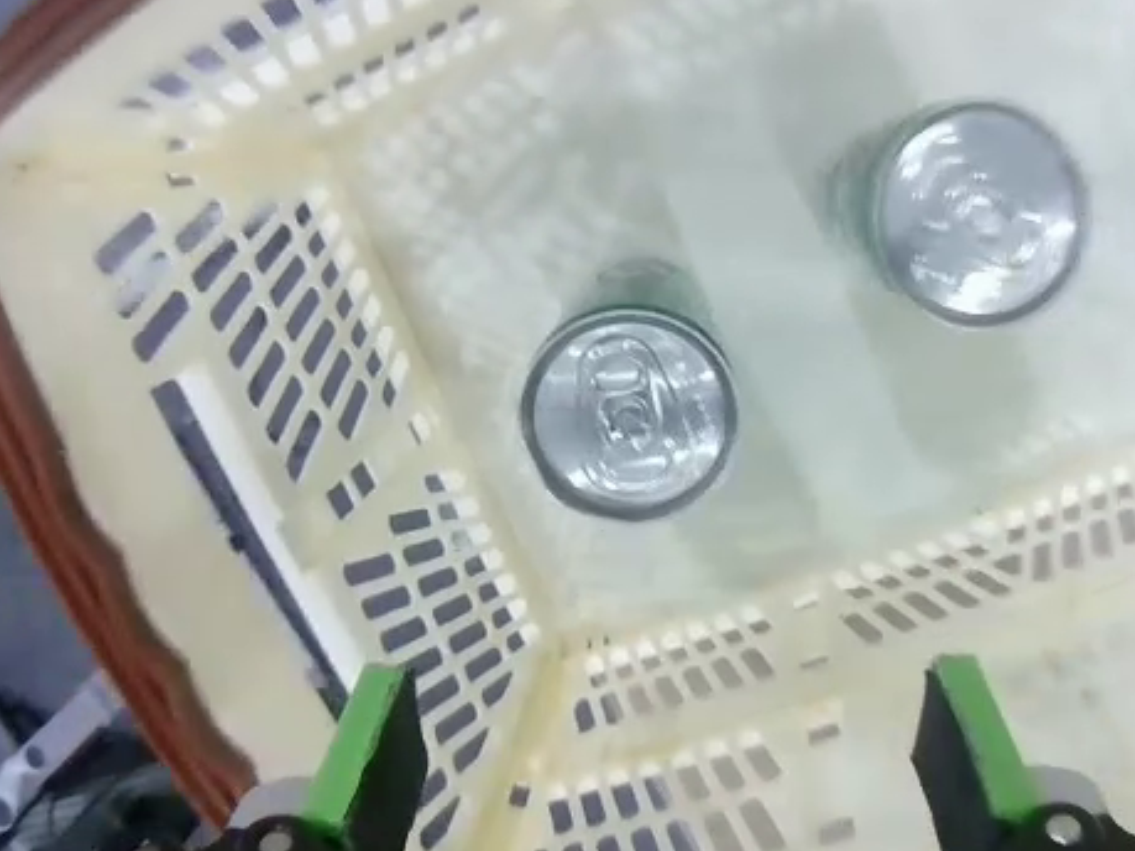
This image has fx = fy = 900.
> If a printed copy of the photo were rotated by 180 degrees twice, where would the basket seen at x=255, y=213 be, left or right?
left
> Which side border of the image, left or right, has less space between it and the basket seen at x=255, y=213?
left
